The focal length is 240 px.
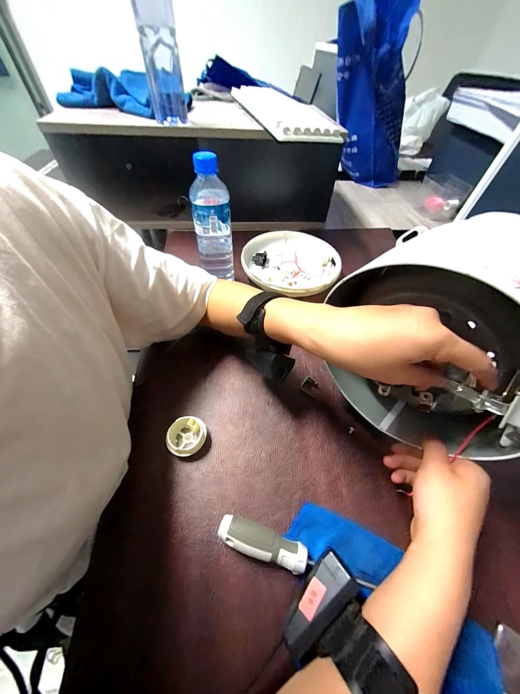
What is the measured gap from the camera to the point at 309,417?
0.341m

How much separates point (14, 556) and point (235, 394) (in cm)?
24.4

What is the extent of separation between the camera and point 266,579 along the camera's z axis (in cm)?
23.6

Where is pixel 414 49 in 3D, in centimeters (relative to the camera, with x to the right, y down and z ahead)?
(42.0, -80.6, 66.4)

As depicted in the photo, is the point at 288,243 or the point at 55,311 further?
the point at 288,243

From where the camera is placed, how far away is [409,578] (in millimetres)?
193

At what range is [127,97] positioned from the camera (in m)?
0.518

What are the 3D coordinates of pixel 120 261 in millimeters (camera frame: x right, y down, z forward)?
(-147, -90, 257)

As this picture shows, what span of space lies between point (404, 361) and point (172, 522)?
28.3cm

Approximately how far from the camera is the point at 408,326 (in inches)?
7.46

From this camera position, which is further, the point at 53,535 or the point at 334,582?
the point at 334,582

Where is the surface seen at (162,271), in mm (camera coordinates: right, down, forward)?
(-118, -91, 295)

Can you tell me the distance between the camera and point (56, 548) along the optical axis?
0.564ft

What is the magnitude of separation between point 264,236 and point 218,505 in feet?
1.674

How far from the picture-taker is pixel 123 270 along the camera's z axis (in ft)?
0.858

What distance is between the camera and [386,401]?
13.25 inches

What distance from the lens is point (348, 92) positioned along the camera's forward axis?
0.773 metres

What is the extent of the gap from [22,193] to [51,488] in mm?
223

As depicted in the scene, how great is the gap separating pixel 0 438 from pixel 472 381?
1.120 ft

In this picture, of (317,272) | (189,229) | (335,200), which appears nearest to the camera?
(317,272)

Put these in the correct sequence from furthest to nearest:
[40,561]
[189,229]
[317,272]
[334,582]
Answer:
[189,229] → [317,272] → [334,582] → [40,561]

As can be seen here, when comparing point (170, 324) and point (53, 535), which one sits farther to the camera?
point (170, 324)

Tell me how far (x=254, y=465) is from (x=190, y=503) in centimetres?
8.1
